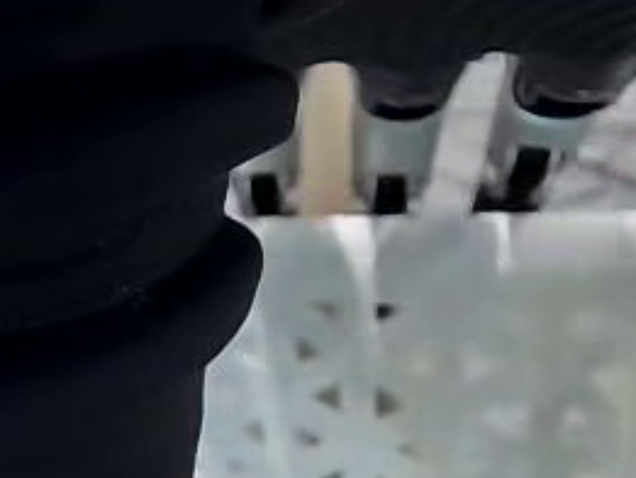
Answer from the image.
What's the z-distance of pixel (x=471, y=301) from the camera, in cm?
About 11.6 cm from the camera.

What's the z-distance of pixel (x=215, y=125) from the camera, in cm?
About 5.5 cm from the camera.

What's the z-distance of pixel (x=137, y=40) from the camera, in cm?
About 5.1 cm from the camera.

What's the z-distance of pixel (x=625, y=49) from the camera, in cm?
About 8.8 cm from the camera.

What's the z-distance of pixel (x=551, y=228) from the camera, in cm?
About 11.3 cm from the camera.

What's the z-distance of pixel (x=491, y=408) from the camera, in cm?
About 11.9 cm from the camera.

